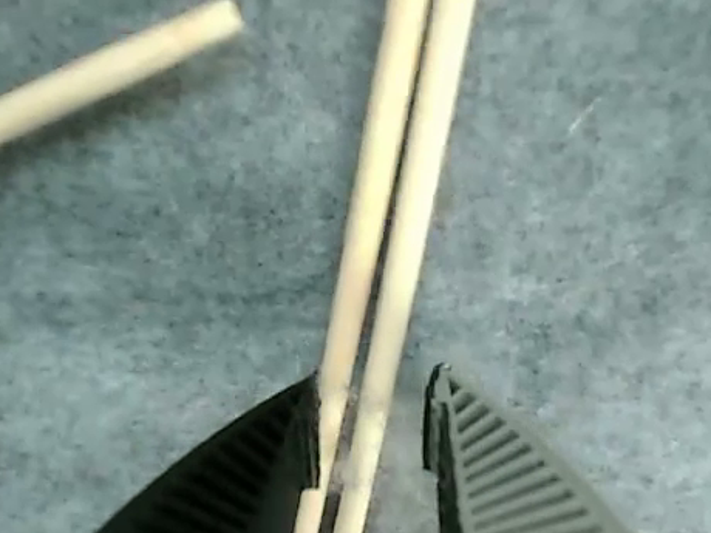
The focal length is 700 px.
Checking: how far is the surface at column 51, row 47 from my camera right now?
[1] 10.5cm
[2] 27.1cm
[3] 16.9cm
[1]
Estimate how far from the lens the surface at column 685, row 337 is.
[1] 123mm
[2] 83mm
[1]
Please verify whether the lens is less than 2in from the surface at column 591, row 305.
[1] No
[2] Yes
[1]
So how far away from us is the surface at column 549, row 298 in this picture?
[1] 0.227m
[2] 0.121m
[2]
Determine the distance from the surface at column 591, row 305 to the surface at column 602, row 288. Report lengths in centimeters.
0.4cm
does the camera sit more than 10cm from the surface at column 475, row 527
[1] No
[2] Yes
[1]
